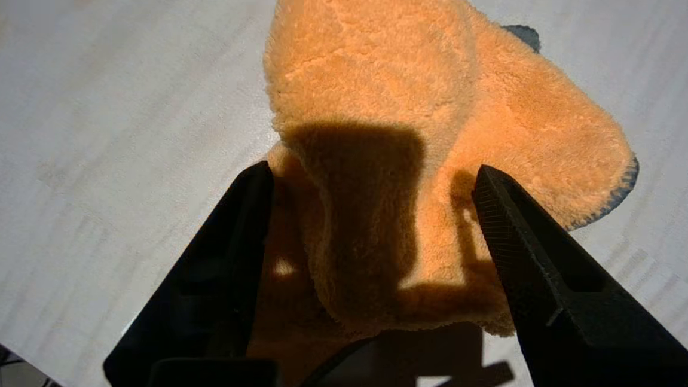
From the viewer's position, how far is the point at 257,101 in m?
0.179

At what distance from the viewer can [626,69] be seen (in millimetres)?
181

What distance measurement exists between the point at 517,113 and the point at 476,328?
0.325 feet

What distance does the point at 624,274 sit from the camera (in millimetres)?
181

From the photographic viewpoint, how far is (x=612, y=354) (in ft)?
0.208

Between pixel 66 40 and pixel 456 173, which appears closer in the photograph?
pixel 456 173

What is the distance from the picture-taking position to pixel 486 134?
0.138 meters

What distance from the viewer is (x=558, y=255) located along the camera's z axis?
8.7 cm

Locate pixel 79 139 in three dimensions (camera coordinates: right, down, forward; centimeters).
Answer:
(-12.3, -2.5, 17.9)

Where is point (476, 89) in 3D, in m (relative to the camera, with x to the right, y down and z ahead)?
(0.046, -0.036, 0.136)

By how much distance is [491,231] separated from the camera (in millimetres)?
112

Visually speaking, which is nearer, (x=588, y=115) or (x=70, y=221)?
(x=588, y=115)

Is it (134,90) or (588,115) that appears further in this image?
(134,90)

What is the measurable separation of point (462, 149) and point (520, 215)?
0.145 ft

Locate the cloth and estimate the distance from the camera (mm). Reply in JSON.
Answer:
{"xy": [390, 125], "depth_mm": 116}

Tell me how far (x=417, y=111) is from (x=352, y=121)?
0.068 ft

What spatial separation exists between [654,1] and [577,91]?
0.091 meters

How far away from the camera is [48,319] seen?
17.9 centimetres
